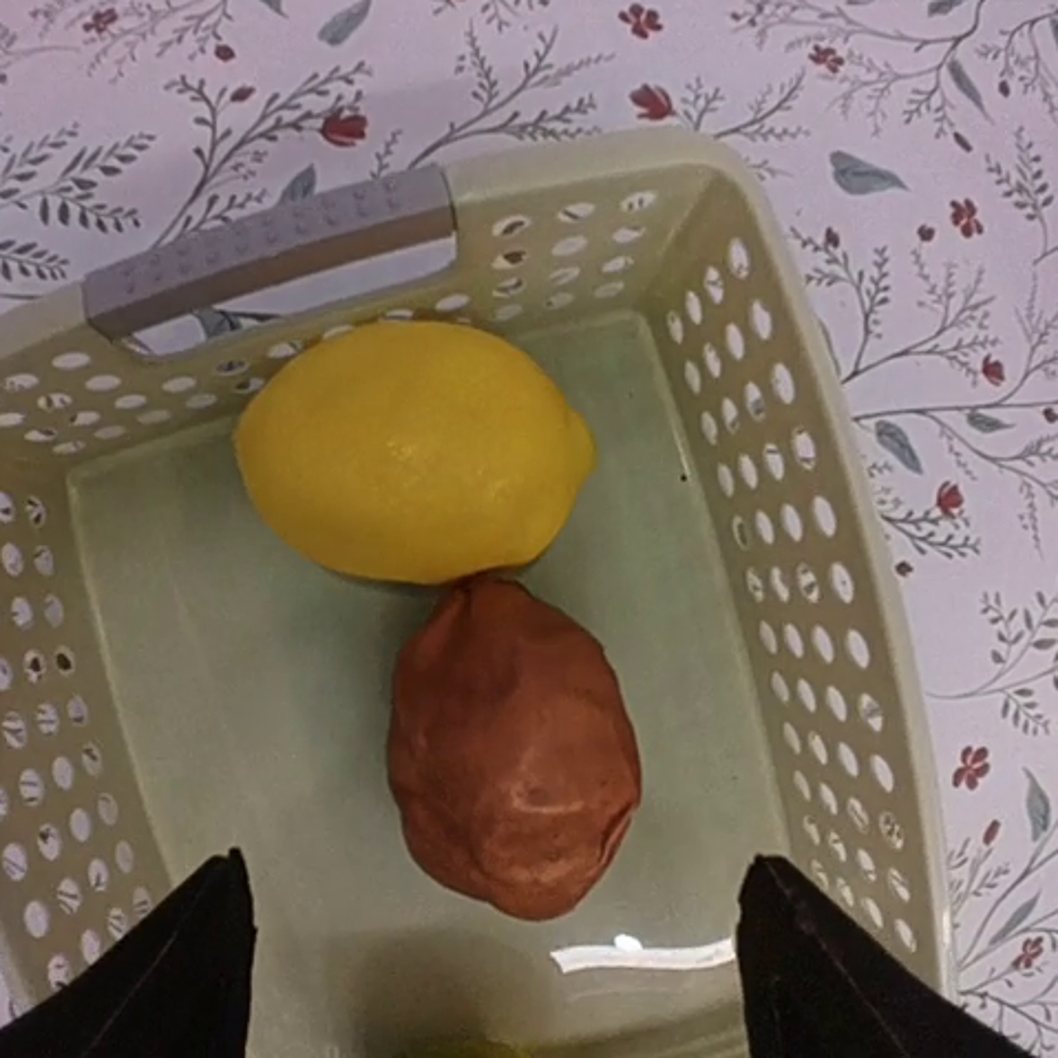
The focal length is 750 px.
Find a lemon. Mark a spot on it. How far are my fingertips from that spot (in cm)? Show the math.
Where the fingertips would meet: pixel (496, 898), depth: about 9.4 cm
Lemon: pixel (409, 451), depth: about 16.1 cm
Ahead = object depth - fingertip depth = 16.1 - 9.4 = 6.7 cm
Right of the fingertips: about -1.9 cm
Down from the fingertips: about -6.6 cm
Distance = sqrt(ahead^2 + right^2 + down^2) = sqrt(6.7^2 + (-1.9)^2 + (-6.6)^2) = 9.6 cm
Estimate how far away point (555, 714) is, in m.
0.156
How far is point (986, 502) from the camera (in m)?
0.222
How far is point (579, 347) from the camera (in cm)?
22.0
